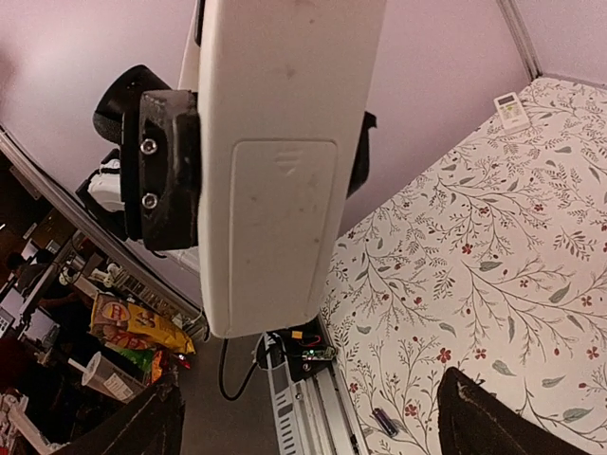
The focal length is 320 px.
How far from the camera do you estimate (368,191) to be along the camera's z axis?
0.668 m

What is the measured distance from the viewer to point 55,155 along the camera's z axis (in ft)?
1.677

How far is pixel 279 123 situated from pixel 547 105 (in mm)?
686

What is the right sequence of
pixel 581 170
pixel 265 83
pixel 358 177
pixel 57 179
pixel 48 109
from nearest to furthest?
pixel 265 83, pixel 358 177, pixel 581 170, pixel 48 109, pixel 57 179

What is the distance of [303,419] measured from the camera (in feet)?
1.308

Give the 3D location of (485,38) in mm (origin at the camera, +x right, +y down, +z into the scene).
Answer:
(401, -419, 562)

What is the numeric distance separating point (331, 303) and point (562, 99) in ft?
1.996

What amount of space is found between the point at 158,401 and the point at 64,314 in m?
3.435

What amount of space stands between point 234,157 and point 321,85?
23mm

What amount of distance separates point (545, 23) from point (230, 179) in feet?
2.566

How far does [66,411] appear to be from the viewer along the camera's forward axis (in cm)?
180.5

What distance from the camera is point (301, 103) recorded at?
61mm

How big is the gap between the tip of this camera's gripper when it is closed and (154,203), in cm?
8.9

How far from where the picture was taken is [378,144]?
636 mm

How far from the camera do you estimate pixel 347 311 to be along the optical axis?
1.646 ft

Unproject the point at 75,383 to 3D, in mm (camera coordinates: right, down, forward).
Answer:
(-1956, 1340, 2050)

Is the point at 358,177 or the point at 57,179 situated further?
the point at 57,179

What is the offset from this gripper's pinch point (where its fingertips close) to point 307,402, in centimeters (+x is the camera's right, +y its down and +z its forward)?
(0.2, 19.9, 32.2)

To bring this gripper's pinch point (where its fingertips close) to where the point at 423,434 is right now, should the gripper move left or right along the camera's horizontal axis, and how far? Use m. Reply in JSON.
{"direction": "right", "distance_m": 0.129}

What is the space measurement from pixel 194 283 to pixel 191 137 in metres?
0.700

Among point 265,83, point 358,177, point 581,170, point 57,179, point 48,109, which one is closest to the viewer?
point 265,83

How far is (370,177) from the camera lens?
0.663m

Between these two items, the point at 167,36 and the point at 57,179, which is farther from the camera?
the point at 57,179

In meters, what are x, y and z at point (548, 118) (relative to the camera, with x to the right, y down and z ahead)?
(0.460, -0.204, 0.469)

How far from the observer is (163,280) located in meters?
0.688

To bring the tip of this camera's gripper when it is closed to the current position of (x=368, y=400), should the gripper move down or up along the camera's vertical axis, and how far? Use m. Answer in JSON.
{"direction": "down", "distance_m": 0.169}
